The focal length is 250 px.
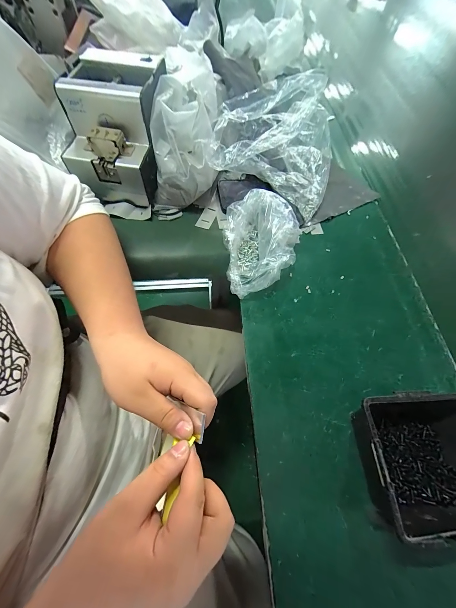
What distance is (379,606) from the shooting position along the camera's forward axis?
0.794 feet

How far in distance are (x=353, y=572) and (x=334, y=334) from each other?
0.823 feet

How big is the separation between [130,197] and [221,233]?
0.551ft

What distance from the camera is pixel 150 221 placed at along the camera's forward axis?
0.421m

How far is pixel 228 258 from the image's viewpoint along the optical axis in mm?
399

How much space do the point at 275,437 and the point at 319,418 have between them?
0.061 meters

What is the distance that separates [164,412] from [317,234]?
38.3 cm

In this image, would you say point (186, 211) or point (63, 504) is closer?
point (63, 504)

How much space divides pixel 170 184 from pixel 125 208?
0.318 ft

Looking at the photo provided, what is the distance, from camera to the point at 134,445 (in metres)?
0.313

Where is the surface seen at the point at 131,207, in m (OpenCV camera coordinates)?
(-0.170, -0.171, 0.429)

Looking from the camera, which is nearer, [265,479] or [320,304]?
[265,479]

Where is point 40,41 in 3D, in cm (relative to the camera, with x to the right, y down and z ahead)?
(-33.7, -47.2, 43.2)

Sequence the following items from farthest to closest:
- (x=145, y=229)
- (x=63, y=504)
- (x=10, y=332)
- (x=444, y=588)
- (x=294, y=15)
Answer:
(x=294, y=15) → (x=145, y=229) → (x=444, y=588) → (x=63, y=504) → (x=10, y=332)

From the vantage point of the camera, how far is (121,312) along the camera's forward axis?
266 millimetres

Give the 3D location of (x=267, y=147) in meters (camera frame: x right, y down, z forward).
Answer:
(0.062, -0.246, 0.389)

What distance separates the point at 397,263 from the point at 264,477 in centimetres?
38.3

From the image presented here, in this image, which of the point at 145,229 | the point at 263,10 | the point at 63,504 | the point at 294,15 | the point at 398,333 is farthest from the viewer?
the point at 263,10

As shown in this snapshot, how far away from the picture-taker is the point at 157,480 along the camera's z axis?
17.9 cm

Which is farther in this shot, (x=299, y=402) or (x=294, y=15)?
(x=294, y=15)

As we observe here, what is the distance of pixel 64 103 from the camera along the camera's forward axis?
0.359 meters

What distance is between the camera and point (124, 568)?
0.152 meters

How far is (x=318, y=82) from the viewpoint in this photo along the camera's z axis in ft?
1.209
